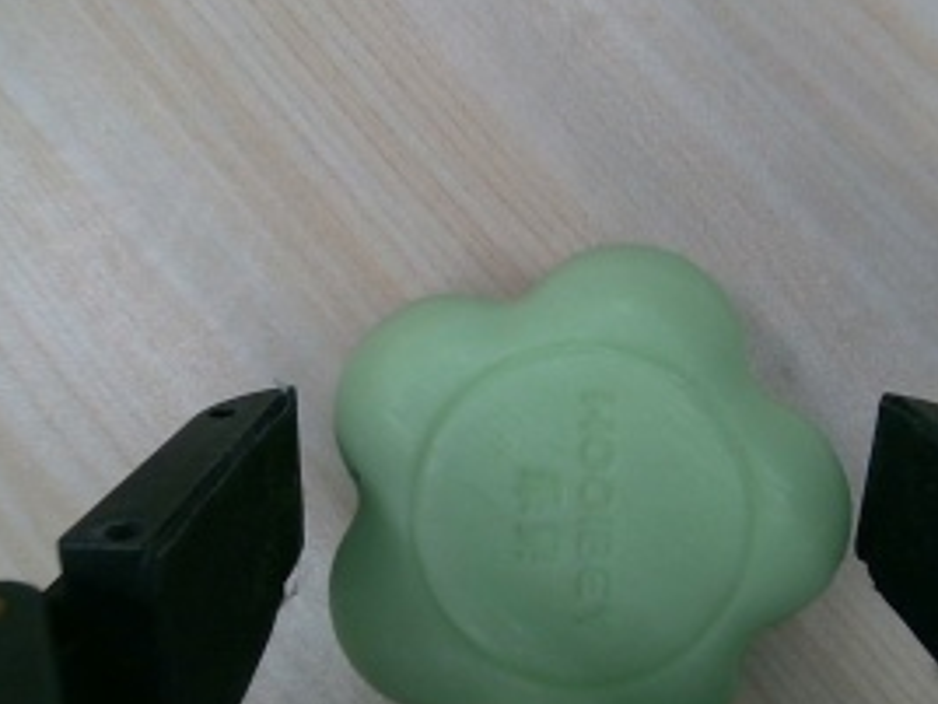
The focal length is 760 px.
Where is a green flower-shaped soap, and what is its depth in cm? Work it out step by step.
Pixel: (582, 513)
Edge pixels: (358, 499), (847, 518)
Size in the image = sqrt((847 - 358)**2 + (518 - 499)**2) = 489 px
Physical size ~ 5.9 cm
Distance = focal length * physical size / size in the image = 760 * 5.9 / 489 = 9.2 cm
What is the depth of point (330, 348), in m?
0.123
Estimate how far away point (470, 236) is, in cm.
12.3
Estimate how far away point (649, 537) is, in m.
0.087
